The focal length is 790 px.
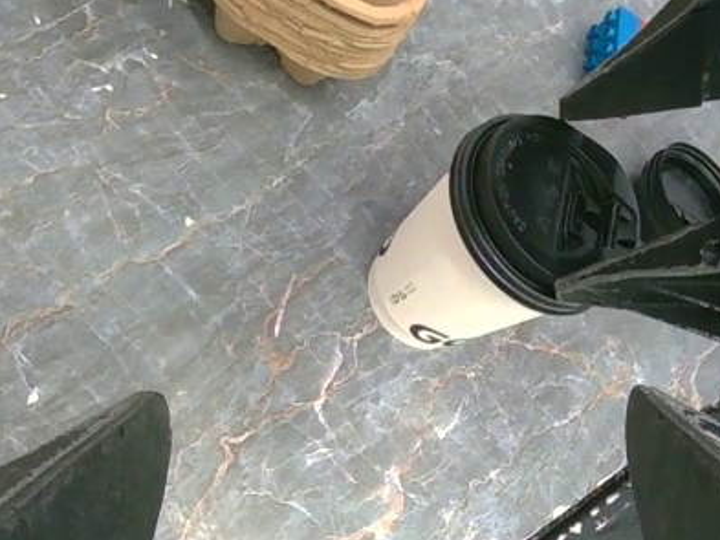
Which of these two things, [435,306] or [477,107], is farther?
[477,107]

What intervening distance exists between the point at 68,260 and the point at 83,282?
11 millimetres

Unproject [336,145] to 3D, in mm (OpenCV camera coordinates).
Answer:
(-12, -67, 434)

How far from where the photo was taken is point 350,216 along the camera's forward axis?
1.385 ft

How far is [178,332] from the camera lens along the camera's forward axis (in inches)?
14.01

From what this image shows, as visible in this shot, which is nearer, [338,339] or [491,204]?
[491,204]

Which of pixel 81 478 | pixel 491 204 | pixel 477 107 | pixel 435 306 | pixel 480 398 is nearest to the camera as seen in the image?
pixel 81 478

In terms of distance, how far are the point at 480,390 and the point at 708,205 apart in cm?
24.7

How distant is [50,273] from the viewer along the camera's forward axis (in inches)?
13.37

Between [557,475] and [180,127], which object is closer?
[180,127]

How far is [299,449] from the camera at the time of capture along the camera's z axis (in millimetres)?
361

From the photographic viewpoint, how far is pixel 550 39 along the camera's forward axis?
55.8 centimetres

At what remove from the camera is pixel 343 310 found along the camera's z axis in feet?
1.306

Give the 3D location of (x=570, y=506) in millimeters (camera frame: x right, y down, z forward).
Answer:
(115, 128, 418)

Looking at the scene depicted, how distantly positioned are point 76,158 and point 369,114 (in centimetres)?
16.4

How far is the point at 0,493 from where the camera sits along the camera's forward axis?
0.096 meters

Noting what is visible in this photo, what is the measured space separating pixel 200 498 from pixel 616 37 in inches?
16.33

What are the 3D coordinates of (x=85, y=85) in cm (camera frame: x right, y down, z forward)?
(-12.7, -8.6, 38.0)

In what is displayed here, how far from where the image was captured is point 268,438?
35.6 cm

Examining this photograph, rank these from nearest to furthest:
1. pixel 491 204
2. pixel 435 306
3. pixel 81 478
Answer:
pixel 81 478 → pixel 491 204 → pixel 435 306

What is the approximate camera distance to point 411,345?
408 millimetres

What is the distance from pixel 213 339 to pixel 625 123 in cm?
35.2

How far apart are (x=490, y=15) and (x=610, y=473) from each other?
0.308 meters
